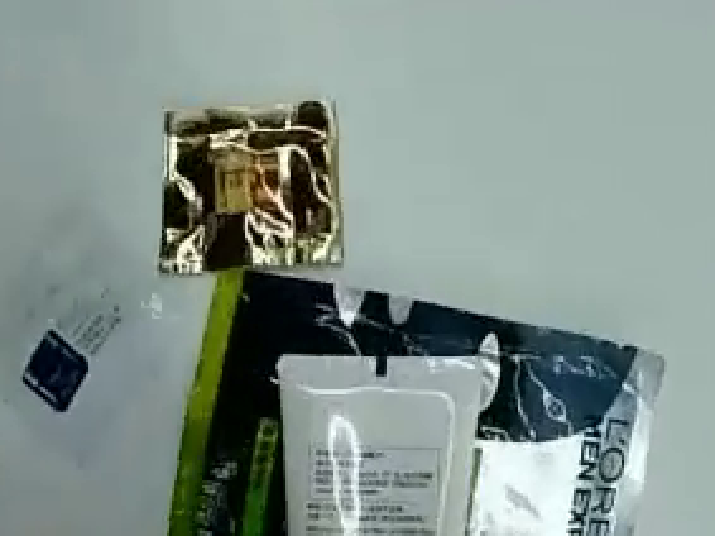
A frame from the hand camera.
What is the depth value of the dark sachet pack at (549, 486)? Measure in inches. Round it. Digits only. 6
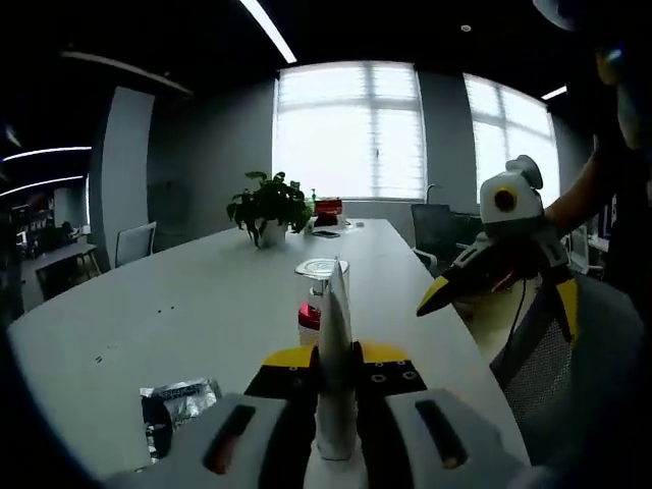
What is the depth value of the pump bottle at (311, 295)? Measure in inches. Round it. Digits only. 6
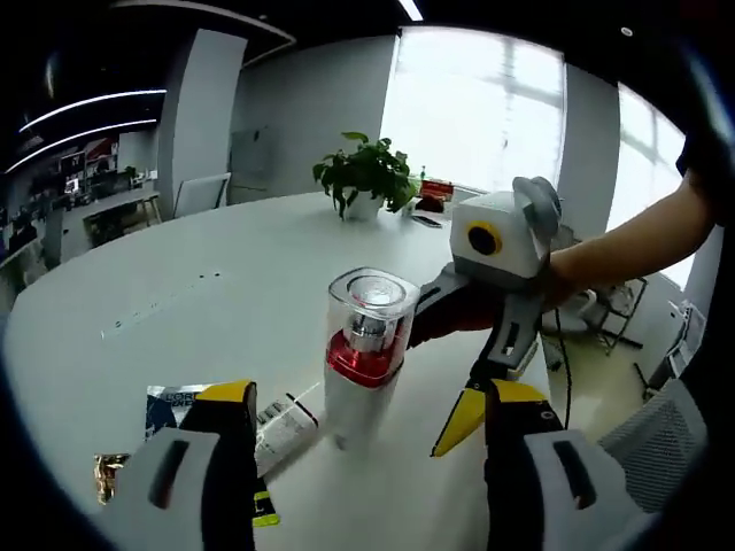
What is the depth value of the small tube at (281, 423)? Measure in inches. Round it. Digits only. 6
